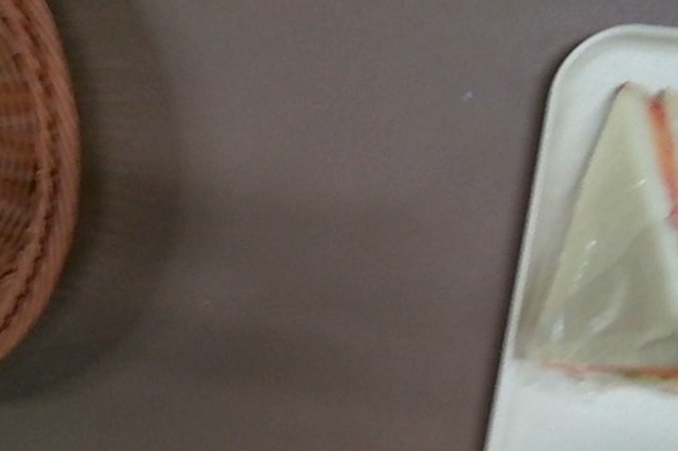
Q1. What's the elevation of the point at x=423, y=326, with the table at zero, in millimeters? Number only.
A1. 0

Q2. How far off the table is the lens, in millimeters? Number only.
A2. 358

